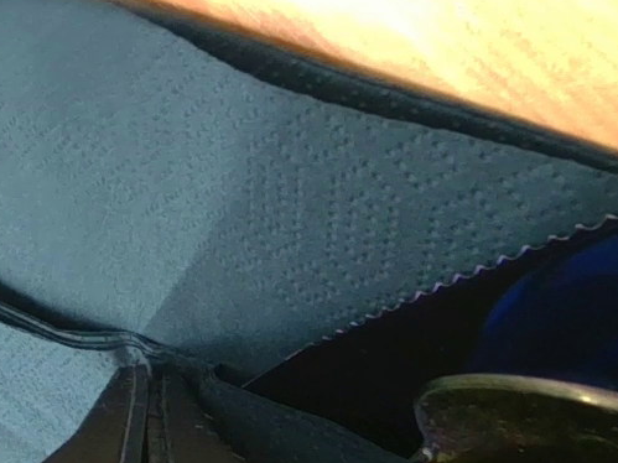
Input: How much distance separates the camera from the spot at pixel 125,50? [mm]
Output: 108 mm.
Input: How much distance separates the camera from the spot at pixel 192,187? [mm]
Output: 113 mm.
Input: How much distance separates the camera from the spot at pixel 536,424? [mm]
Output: 96 mm.
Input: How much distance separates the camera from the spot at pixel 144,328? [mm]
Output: 137 mm.
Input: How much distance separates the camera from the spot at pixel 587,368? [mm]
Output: 92 mm.
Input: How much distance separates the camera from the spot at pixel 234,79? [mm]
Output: 100 mm.
